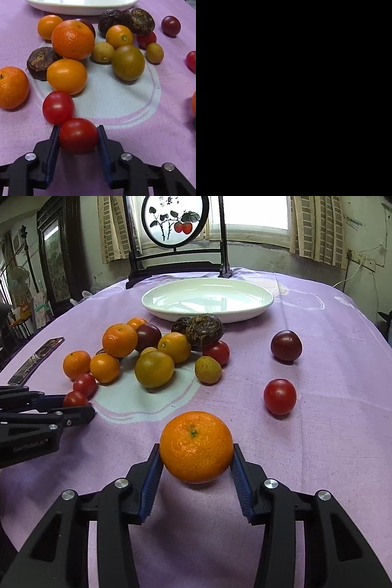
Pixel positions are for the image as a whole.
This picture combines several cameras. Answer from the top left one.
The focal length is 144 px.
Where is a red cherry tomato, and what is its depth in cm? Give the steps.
Pixel: (78, 135)
Edge pixels: (59, 136), (98, 136)
Apparent size = 98 - 59 = 39 px
Physical size ~ 2.9 cm
Depth = focal length * physical size / apparent size = 144 * 2.9 / 39 = 10.7 cm
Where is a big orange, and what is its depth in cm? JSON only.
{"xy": [73, 39], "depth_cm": 12.3}
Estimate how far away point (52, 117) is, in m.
0.116
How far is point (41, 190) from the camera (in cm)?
10.0
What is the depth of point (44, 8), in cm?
20.3
